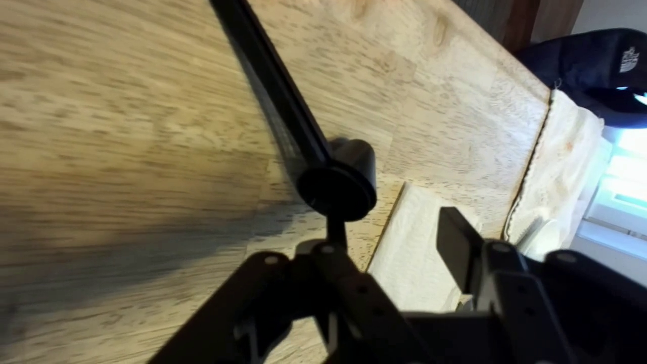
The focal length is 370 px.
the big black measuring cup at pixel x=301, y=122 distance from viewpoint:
14.4 centimetres
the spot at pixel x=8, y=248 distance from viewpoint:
10.5 centimetres
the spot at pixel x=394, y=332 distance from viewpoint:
7.9 centimetres
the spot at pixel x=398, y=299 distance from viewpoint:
27.5 centimetres
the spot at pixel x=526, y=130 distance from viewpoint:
34.5 centimetres
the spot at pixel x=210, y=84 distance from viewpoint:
12.8 centimetres
